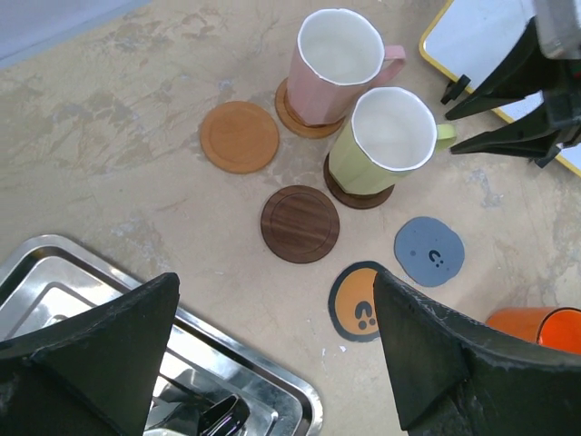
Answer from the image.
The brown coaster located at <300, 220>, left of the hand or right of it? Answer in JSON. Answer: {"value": "right"}
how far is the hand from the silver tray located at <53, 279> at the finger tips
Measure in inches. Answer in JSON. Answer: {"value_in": 12.2}
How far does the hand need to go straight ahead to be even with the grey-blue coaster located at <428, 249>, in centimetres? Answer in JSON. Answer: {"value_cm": 17.8}
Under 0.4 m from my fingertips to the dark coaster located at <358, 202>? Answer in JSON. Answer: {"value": true}
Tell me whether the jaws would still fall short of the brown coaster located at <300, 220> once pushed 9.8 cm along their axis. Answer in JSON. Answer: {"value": true}
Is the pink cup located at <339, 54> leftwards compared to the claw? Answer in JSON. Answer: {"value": false}
